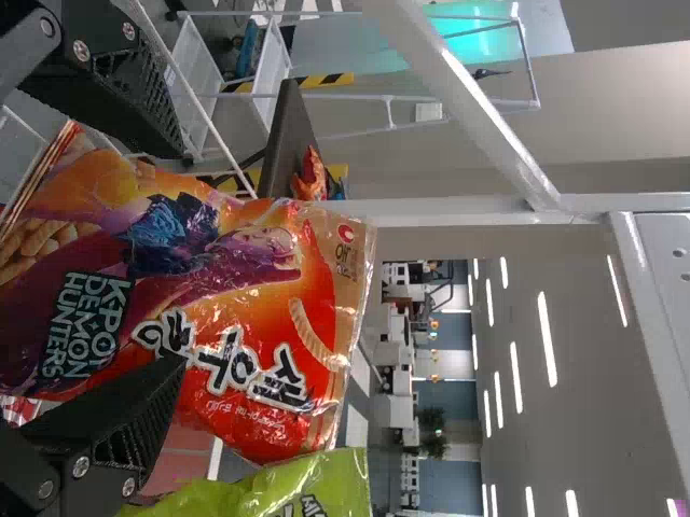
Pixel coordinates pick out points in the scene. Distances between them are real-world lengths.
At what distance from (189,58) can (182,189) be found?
2.073 metres

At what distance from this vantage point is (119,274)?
0.644 feet

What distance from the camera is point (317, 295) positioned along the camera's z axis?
23.7 cm

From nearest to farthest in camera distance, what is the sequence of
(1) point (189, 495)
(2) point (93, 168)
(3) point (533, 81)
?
1. (1) point (189, 495)
2. (2) point (93, 168)
3. (3) point (533, 81)

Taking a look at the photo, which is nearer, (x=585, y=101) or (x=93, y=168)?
(x=93, y=168)

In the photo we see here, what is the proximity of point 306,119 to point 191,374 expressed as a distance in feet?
4.346

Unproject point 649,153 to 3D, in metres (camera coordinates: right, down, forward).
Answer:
(1.130, -0.389, 1.587)

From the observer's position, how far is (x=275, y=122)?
1217 mm

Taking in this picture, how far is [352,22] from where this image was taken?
2.344 m

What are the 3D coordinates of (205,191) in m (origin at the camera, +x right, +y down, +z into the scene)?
(-0.087, -0.039, 0.257)

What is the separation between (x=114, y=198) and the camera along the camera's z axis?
8.62 inches

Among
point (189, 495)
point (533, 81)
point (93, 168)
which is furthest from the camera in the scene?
point (533, 81)

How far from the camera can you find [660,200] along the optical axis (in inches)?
10.72

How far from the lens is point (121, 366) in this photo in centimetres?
19.4

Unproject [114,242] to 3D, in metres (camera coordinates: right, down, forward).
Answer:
(-0.113, -0.006, 0.204)

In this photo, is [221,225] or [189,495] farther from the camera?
[221,225]

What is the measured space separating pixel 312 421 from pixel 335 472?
2.7 centimetres

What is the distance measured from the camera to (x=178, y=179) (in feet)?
0.817

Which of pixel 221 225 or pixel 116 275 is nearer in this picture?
pixel 116 275

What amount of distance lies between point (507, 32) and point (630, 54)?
0.526 m

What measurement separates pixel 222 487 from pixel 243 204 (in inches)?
6.22

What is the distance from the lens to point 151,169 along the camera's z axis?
246mm

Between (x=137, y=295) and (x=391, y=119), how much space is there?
172.8 centimetres
